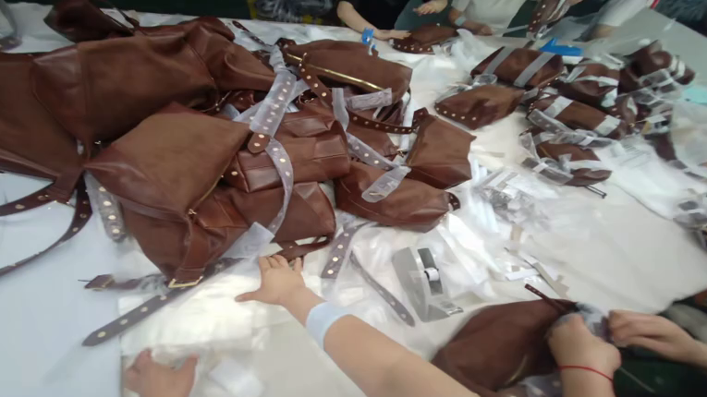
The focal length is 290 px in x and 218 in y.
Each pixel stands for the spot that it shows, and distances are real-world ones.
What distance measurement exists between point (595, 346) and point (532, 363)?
13.8 cm

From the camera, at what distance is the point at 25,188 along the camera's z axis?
21.72 inches

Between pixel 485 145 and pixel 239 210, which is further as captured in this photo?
pixel 485 145

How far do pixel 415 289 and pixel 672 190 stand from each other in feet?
4.459

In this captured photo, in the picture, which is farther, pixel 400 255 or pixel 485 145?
pixel 485 145

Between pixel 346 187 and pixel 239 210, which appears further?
pixel 346 187

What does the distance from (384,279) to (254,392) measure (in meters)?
0.383

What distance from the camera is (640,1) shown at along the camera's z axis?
214.5cm

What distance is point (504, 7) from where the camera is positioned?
6.476ft

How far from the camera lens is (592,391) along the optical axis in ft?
1.236

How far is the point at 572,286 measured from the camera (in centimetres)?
84.5

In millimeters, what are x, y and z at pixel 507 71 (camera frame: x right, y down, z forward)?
(680, -750, 1414)

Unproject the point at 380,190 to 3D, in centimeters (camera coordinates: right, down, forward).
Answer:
(6.0, -2.2, 67.3)

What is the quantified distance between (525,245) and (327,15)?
8.223 ft

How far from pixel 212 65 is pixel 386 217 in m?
0.679

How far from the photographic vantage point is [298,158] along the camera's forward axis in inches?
25.84

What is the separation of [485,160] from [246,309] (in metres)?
1.009

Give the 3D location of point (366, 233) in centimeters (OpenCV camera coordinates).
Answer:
(3.1, 12.6, 77.1)

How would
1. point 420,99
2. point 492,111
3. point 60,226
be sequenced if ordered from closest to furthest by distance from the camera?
point 60,226 → point 492,111 → point 420,99

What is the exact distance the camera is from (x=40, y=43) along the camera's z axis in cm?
97.9

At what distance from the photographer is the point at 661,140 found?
4.955 feet

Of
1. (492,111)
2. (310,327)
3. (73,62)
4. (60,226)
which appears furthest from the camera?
(492,111)

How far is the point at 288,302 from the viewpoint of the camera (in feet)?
1.467
